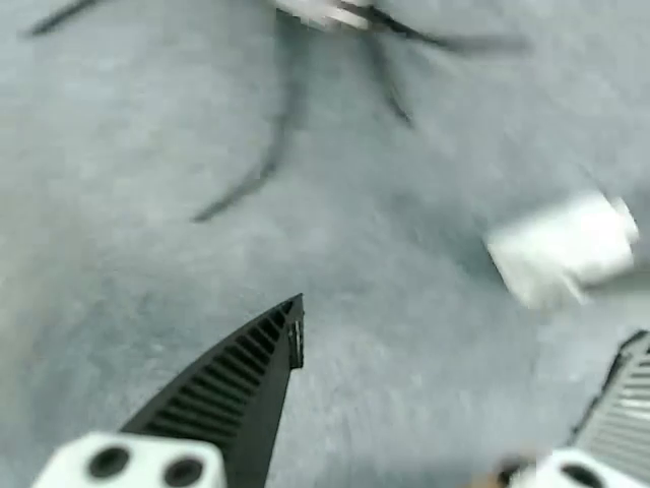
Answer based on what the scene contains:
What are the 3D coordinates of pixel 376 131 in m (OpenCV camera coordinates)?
(0.024, -0.053, 0.215)

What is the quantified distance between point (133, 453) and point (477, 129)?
0.612ft

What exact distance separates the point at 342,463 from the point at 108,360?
139 millimetres

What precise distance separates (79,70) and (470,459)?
27.9 centimetres

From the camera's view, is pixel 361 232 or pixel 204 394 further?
pixel 361 232

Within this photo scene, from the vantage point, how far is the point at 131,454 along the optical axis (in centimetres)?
7.3

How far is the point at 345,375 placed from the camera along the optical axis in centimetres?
23.1

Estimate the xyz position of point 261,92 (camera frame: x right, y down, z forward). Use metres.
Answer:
(-0.031, -0.074, 0.223)

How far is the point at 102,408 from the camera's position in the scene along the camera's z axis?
259 millimetres

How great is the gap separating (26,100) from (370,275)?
20.5 cm

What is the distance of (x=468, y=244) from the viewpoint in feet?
0.700

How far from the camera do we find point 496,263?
0.212m

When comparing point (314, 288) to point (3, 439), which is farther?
point (3, 439)

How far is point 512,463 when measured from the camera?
223 millimetres

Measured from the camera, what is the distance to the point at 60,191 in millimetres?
248

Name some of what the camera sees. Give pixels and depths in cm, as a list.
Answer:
- blurred white outlet block (564, 249): 20.4 cm

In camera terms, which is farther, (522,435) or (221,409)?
(522,435)

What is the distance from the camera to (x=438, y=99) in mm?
208
